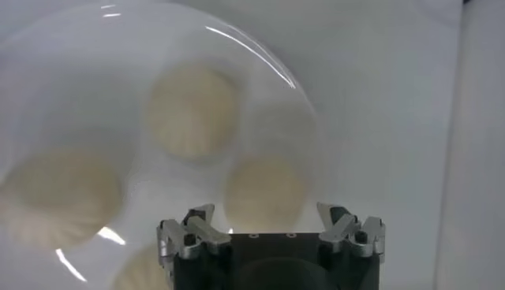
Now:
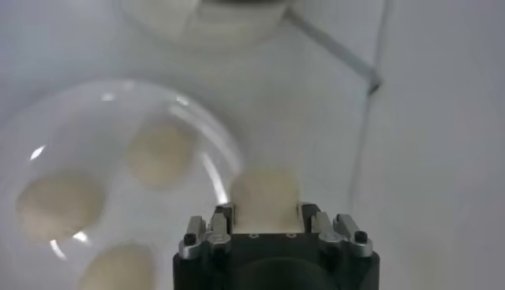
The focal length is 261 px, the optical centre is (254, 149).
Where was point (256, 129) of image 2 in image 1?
[320, 72]
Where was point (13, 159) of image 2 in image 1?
out of view
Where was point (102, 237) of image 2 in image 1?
[126, 238]
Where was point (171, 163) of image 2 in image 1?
[210, 127]
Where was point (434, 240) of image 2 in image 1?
out of view
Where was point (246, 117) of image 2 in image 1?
[306, 56]
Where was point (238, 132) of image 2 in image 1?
[298, 77]
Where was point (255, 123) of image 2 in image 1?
[318, 63]
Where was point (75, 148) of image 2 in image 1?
[71, 113]
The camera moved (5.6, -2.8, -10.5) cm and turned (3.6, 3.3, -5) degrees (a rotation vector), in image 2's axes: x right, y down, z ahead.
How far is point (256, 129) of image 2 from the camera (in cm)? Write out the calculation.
Match in image 1: (320, 72)
Lens distortion: small
Without the rotation = (320, 72) rotated by (-3.6, -3.3, 5) degrees = (309, 96)
Parallax in x = 309 − 256 = 53 px
Pixels from centre = 309 − 254 = 55 px
Depth = (focal length × move right − pixels from centre × move ahead) ÷ parallax = (261 × 5.6 − 55 × (-10.5)) ÷ 53 = (1461.6 − (-577.5)) ÷ 53 = 2039.1 ÷ 53 = 38.5 cm
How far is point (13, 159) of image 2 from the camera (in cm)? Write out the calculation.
Match in image 1: out of view, so can't triangulate
Depth ≈ 28.6 cm
